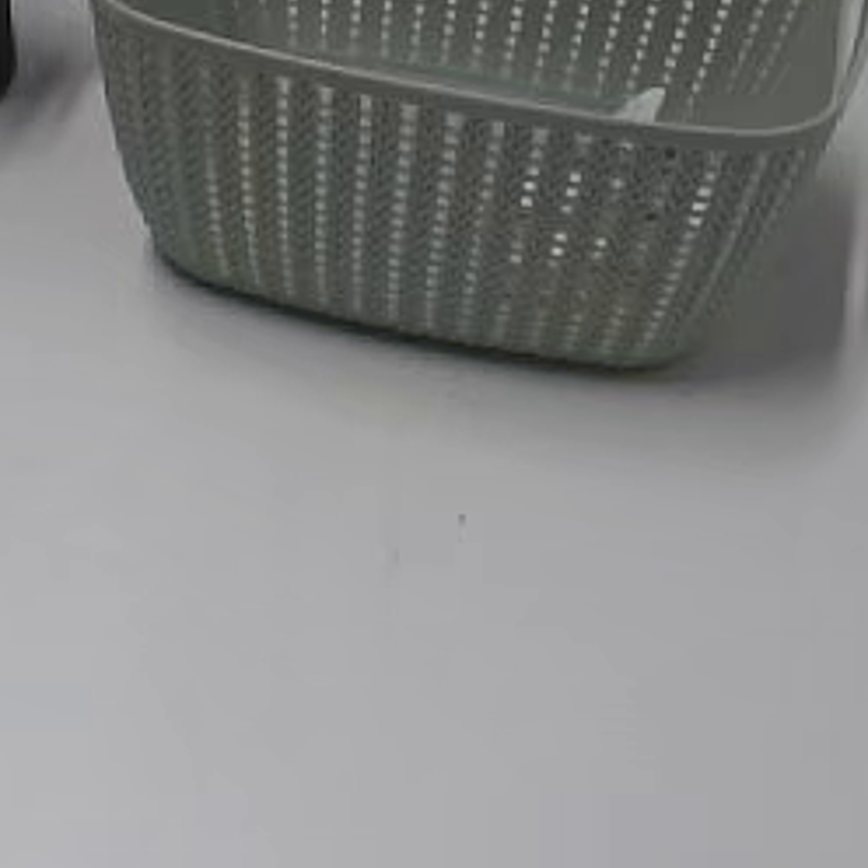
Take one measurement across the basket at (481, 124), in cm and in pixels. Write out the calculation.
True span ≈ 18.6 cm
Opposite edges: (117, 133), (831, 133)
Apparent span = 831 - 117 = 714 px
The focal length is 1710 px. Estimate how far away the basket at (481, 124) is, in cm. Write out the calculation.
Distance from the camera = focal length * true span / apparent span = 1710 * 18.6 / 714 = 44.5 cm
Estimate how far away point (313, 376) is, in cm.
48.3
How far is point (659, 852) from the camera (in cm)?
39.1
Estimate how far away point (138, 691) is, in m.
0.41
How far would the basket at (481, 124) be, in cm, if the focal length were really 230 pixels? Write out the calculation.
Distance from the camera = focal length * true span / apparent span = 230 * 18.6 / 714 = 6.0 cm
